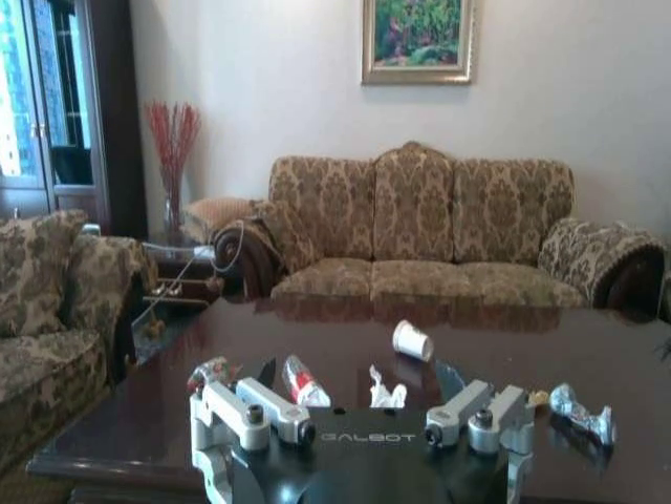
Distance of pixel 438,284 from the lens (feet)? -> 5.9
Distance of pixel 41,360 from the lens (feet)? -> 3.6
Distance of pixel 464,327 from the lens (feet)? -> 3.9
Distance of pixel 216,263 from the lens (feet)? -> 6.2
Distance of pixel 234,67 from the lens (feet)? -> 8.8
